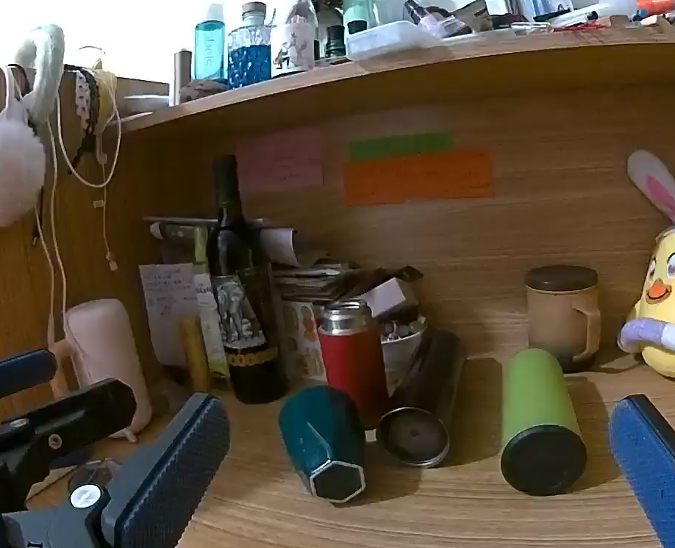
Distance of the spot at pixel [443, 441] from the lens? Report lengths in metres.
0.359 m
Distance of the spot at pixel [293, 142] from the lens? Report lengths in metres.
0.660 m
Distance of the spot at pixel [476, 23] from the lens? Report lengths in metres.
0.322 m
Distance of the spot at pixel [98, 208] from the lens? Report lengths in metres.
0.540 m
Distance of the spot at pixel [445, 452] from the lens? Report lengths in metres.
0.360 m
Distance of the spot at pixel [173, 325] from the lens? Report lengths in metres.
0.610 m
